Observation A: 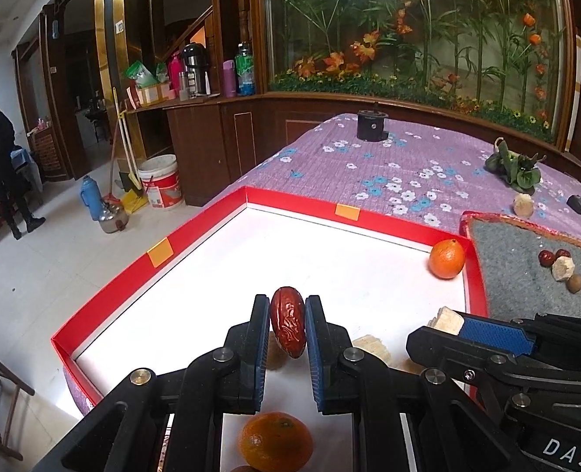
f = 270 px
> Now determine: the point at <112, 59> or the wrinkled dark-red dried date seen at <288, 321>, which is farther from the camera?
The more distant is the point at <112, 59>.
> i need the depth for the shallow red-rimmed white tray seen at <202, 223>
The depth is 0.256 m.
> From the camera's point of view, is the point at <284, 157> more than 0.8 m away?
no
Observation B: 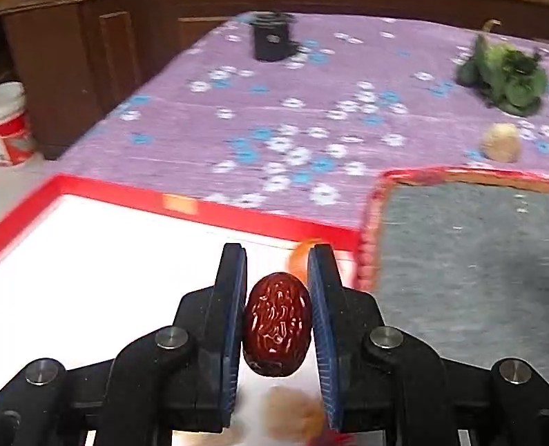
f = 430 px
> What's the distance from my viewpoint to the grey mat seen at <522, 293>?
Its depth is about 0.253 m.
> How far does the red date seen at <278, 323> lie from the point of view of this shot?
Looks like 0.102 m.
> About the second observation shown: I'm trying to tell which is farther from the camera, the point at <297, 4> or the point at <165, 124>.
The point at <297, 4> is further away.
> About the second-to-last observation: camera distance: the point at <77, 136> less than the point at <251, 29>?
no
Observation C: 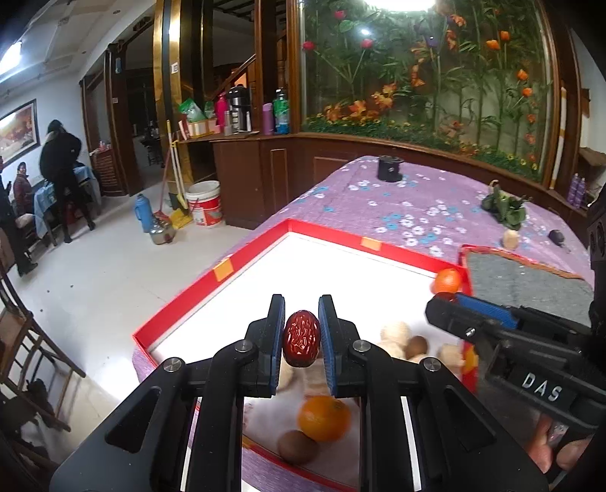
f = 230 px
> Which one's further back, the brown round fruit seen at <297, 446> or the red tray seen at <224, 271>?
The red tray is the more distant one.
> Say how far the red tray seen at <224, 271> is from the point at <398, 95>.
They're about 1.435 m apart.
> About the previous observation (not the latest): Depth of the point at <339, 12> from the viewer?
1.269 m from the camera.
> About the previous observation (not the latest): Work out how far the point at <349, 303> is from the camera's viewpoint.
I'd say 0.094 m.
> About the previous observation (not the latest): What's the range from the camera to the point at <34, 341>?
Roughly 0.234 m from the viewpoint.
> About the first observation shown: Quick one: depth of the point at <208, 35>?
Estimated at 1.305 m.
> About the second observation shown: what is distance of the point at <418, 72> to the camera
0.541 m or so.
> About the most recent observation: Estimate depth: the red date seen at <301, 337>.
The depth is 0.097 m.
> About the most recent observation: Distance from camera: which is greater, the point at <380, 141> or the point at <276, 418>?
The point at <380, 141> sits farther back.
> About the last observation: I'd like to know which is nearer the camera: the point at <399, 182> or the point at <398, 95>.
the point at <399, 182>
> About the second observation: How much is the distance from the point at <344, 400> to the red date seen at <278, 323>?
Close to 0.034 m.
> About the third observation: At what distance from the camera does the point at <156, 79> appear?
I'd say 1.451 m.
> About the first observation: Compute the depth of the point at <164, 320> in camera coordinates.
That's 0.178 m.
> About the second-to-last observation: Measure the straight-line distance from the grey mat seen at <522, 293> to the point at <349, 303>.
It's about 0.222 m.
